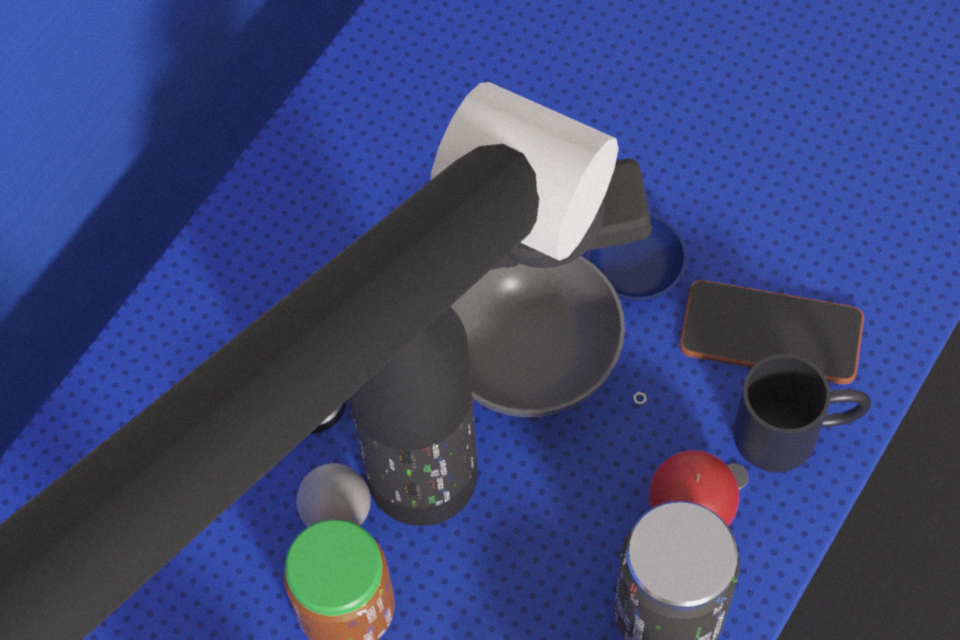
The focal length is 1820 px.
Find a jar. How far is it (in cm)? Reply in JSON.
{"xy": [339, 582], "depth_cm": 129.7}
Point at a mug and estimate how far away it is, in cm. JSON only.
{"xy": [788, 405], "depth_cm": 145.4}
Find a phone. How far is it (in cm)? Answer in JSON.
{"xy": [770, 328], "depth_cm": 148.0}
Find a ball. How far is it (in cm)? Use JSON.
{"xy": [333, 495], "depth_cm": 137.5}
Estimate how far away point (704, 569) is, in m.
1.25
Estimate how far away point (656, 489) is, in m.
1.38
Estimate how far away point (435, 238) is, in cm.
76.3
